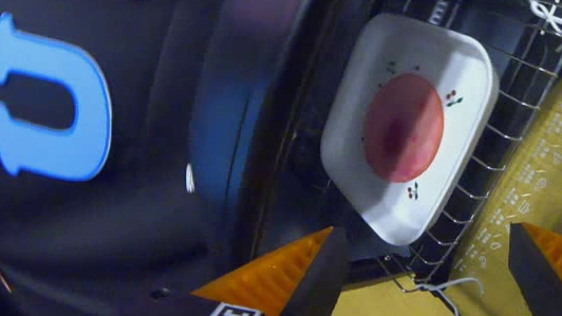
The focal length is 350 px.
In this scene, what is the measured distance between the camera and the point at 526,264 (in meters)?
0.106

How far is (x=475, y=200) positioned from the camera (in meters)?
0.198

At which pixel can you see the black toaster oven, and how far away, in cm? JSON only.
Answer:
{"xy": [293, 14], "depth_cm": 10.8}

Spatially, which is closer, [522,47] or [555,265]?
[555,265]

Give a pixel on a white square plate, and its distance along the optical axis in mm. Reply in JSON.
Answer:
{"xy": [375, 70], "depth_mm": 224}

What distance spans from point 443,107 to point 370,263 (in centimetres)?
15.1

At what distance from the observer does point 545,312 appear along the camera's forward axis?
81 millimetres

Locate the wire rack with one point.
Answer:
(506,121)

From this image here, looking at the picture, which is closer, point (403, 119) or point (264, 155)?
point (264, 155)

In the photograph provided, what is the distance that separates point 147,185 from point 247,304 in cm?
65.6

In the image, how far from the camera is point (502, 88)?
0.570ft

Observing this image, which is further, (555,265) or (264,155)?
(264,155)

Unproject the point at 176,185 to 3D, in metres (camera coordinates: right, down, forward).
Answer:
(-0.229, 0.074, 0.723)

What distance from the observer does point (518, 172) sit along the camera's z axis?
0.211 meters

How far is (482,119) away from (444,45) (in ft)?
0.184

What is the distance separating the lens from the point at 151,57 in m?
0.568

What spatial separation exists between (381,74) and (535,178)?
0.141 metres

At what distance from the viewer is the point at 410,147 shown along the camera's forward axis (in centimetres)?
19.6

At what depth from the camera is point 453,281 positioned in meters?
0.245

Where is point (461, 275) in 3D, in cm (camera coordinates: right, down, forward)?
(13.9, 12.3, 25.5)
